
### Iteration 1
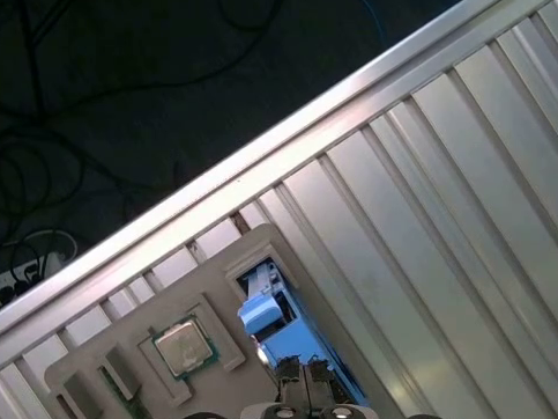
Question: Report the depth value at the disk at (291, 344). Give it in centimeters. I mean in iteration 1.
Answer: 20.5 cm


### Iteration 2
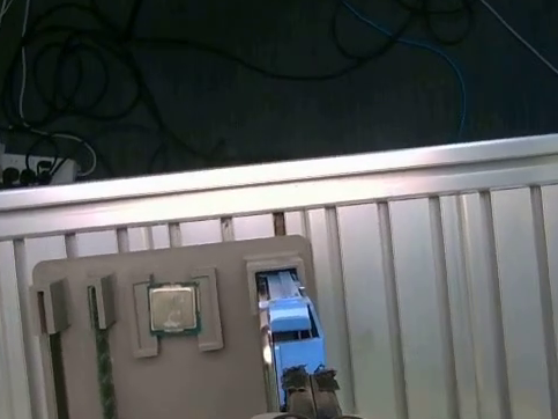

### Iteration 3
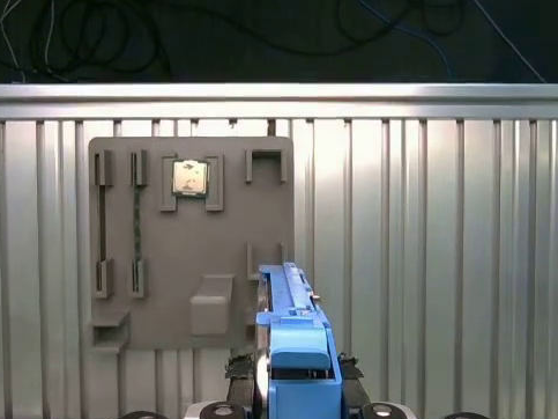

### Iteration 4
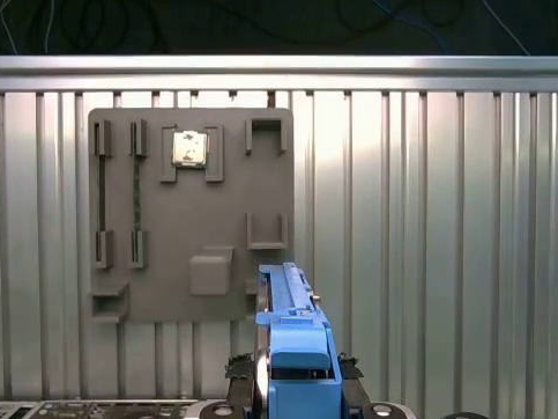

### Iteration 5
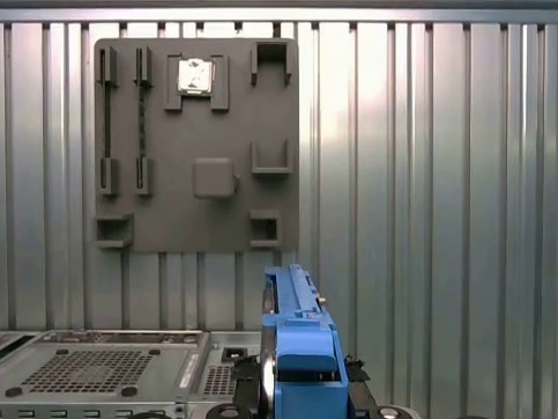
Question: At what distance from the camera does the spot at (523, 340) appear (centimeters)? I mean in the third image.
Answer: 49.7 cm


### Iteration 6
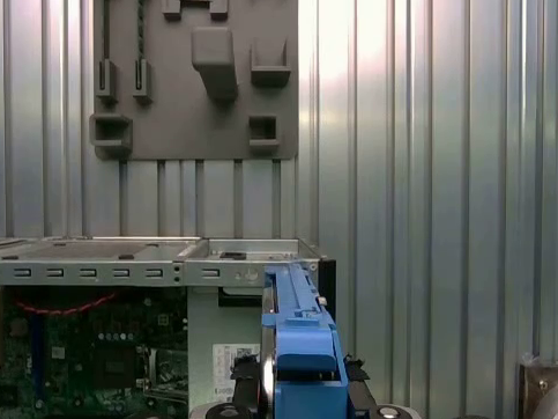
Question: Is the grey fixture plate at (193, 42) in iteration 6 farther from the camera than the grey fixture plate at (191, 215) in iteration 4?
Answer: No

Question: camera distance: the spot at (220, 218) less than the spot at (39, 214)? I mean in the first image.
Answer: Yes

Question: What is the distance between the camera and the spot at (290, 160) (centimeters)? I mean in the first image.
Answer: 34.9 cm

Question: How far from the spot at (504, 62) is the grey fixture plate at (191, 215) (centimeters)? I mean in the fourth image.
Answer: 36.5 cm

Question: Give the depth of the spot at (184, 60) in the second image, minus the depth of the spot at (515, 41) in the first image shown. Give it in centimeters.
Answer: 79.2 cm

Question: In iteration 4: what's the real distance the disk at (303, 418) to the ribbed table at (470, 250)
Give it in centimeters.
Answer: 41.7 cm

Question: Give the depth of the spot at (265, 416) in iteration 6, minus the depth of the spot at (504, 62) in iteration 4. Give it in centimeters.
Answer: -35.3 cm

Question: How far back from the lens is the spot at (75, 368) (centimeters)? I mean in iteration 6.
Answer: 45.1 cm

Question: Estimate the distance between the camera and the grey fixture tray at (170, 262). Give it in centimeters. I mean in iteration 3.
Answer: 46.3 cm

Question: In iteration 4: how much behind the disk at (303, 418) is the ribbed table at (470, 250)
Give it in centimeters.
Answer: 36.7 cm

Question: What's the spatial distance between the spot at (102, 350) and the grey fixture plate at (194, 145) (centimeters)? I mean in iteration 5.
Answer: 21.3 cm

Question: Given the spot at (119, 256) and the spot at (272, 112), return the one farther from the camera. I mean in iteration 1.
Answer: The spot at (272, 112)

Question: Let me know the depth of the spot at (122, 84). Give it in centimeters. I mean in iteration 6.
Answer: 45.7 cm

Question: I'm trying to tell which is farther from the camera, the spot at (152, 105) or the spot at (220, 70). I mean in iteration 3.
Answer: The spot at (220, 70)

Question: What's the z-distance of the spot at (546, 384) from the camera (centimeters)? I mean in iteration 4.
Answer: 50.0 cm

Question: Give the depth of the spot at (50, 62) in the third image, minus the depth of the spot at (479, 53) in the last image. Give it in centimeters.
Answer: 76.5 cm

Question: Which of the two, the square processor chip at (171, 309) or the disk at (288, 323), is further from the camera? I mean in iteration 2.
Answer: The square processor chip

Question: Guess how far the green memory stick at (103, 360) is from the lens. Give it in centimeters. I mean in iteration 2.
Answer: 31.6 cm

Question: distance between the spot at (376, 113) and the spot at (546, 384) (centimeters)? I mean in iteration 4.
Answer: 34.4 cm

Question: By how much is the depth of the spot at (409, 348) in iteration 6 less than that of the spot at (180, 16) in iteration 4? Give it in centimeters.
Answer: 77.7 cm

